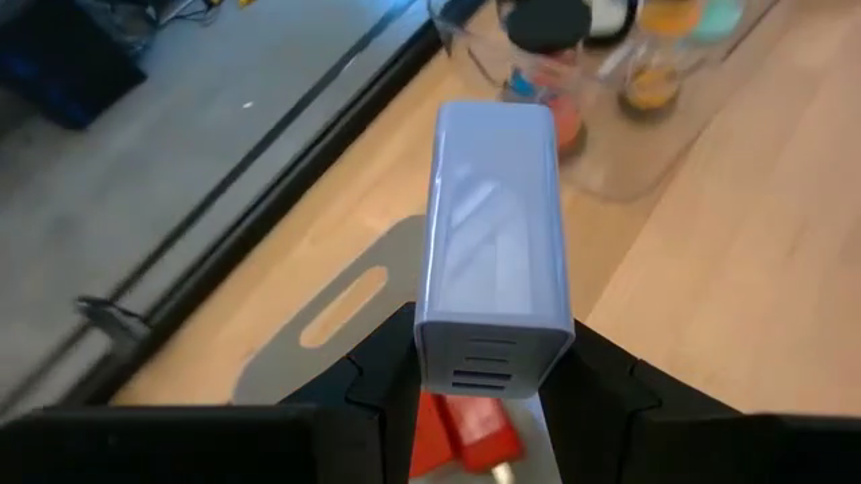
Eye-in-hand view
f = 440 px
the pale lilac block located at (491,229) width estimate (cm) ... 2.6
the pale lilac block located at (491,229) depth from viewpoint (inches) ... 3.2
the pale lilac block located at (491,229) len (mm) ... 69
